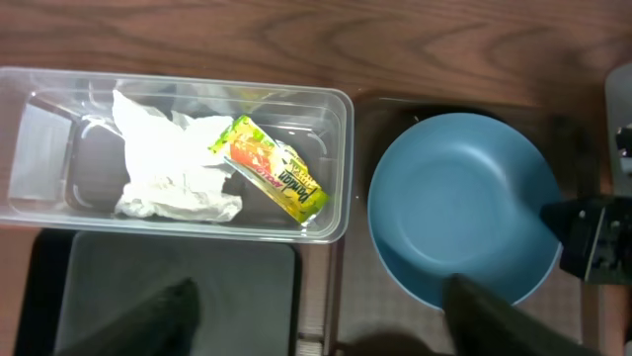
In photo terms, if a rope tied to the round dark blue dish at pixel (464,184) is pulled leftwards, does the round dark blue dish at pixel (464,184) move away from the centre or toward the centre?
Toward the centre.

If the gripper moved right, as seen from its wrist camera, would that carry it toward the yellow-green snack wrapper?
No.

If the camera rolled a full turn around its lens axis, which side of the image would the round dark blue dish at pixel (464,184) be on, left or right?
Right.

